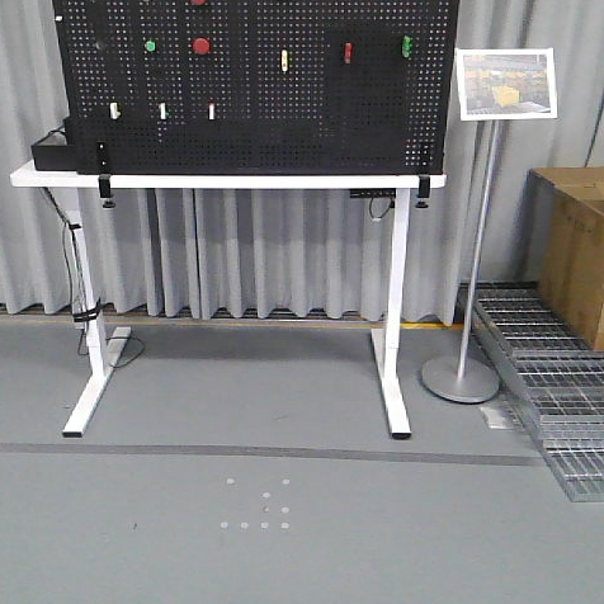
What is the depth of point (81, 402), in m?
2.168
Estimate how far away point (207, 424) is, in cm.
205.0
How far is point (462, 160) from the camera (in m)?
2.330
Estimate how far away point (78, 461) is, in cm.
192.2
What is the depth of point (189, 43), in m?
1.550
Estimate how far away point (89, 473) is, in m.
1.883
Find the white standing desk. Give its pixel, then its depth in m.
(99, 344), 2.229 m
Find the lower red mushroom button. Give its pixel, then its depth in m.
(201, 46), 1.543 m
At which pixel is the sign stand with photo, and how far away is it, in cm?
(494, 85), 183.9 cm
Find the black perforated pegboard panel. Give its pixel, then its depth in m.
(173, 84), 1.577 m
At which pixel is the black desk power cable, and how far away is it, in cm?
(88, 308), 215.0 cm
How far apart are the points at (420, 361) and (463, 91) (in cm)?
105.5
